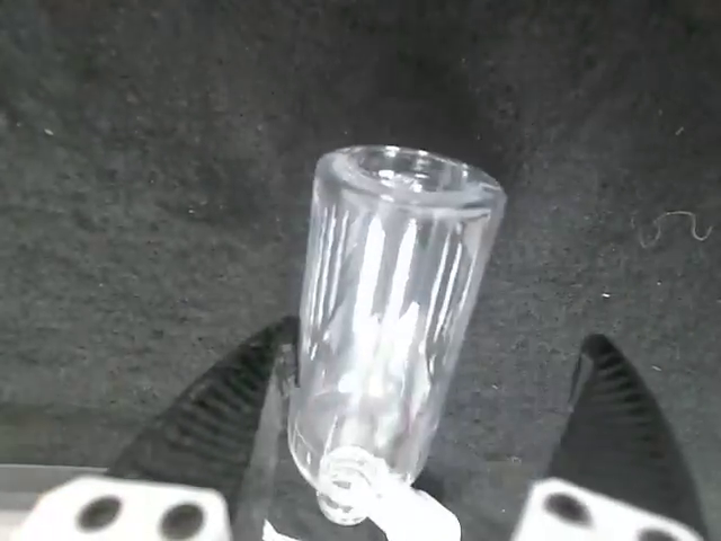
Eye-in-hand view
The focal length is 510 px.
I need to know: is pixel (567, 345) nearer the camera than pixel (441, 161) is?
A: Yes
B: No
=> B
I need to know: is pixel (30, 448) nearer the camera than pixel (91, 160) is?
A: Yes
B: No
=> B
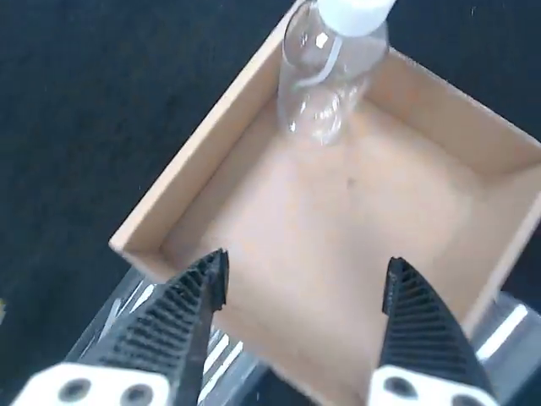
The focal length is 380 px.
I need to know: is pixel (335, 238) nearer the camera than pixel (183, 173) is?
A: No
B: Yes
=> A
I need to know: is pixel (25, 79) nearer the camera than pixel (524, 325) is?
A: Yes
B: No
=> B
